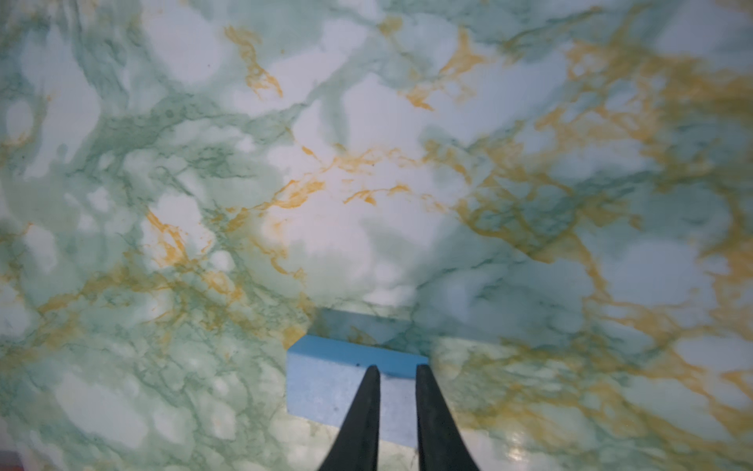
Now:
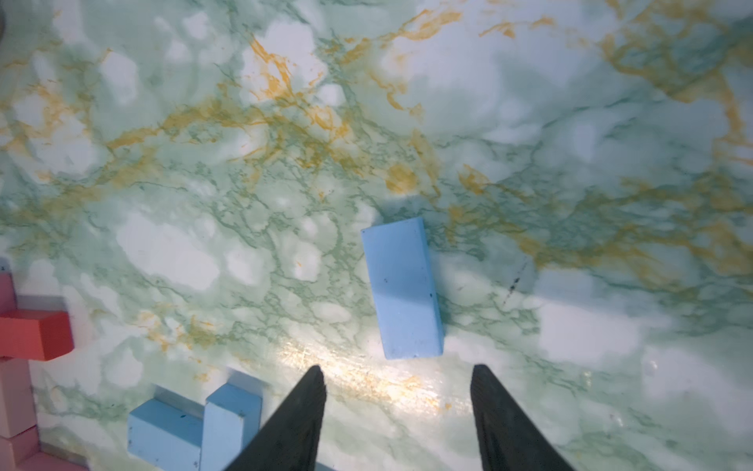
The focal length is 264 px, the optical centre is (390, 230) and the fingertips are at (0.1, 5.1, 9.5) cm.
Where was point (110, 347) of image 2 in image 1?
out of view
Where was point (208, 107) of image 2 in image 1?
[118, 273]
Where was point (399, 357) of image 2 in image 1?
out of view
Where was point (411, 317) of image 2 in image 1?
out of view
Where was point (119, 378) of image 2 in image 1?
out of view
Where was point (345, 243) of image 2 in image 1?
[255, 402]
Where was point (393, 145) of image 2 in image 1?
[284, 307]
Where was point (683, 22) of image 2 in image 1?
[528, 185]
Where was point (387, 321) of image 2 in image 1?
out of view
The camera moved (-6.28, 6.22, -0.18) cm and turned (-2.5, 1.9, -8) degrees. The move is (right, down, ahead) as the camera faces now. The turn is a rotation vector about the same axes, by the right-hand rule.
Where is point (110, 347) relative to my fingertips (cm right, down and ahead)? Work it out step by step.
In image 1: out of view, so can't triangulate
Depth ≈ 19.5 cm
Right of the camera ≈ -20.8 cm
Down from the camera ≈ 8.1 cm
From the fingertips = (right, down, depth) − fingertips = (-20.8, 8.1, 19.5) − (0.1, 5.1, 9.5) = (-20.9, 3.0, 10.0) cm
Would closing now pinch that exact spot? no
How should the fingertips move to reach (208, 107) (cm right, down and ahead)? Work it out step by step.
In image 1: (118, 273)
Lens distortion: small, but non-square pixels can throw off triangulation
Depth ≈ 15.6 cm
Right of the camera ≈ -10.9 cm
Down from the camera ≈ -6.8 cm
From the fingertips = (right, down, depth) − fingertips = (-10.9, -6.8, 15.6) − (0.1, 5.1, 9.5) = (-11.0, -11.9, 6.1) cm
Would closing now pinch that exact spot? no
